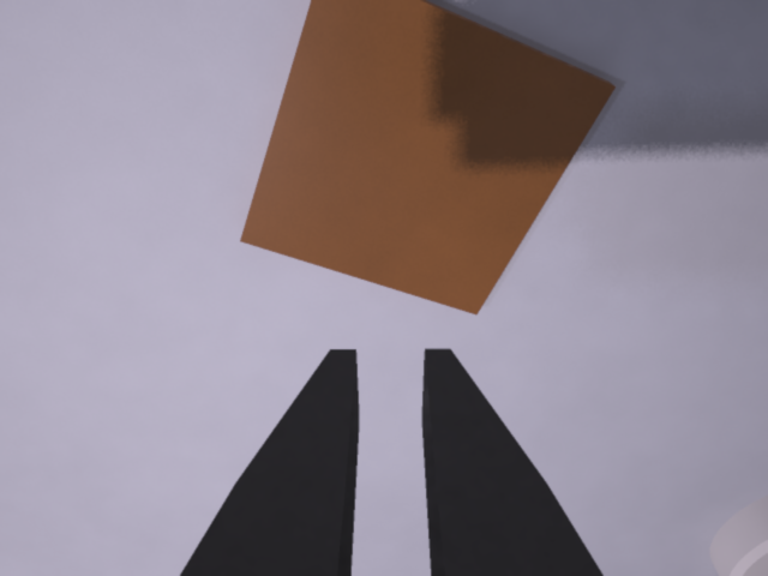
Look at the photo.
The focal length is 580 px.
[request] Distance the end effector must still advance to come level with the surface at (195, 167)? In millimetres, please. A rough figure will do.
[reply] 85 mm
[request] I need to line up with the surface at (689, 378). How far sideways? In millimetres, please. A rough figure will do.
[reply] 116 mm right
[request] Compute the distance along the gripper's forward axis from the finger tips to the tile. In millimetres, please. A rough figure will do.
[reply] 82 mm
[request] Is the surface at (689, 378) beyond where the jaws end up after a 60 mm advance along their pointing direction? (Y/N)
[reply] Y
